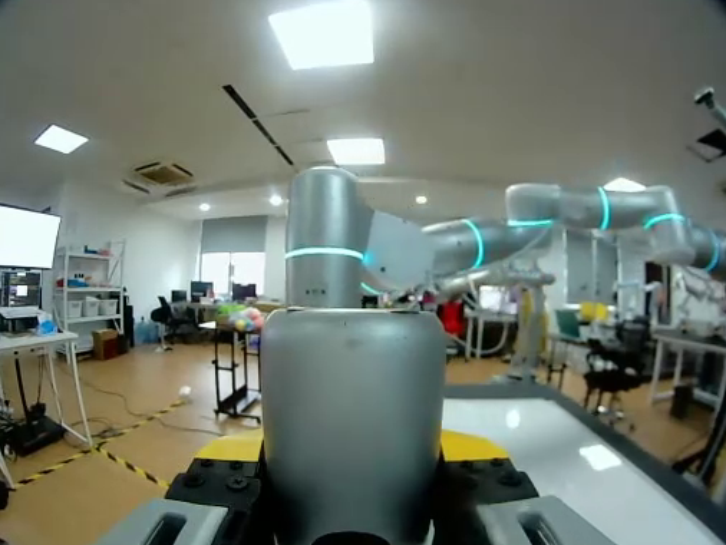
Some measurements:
The depth of pixel (320, 210) is 35 centimetres.
The depth of pixel (194, 397) is 233 centimetres.
The depth of pixel (148, 346) is 406 centimetres.
The depth of pixel (380, 45) is 162 centimetres.
The depth of pixel (456, 101) is 221 centimetres.
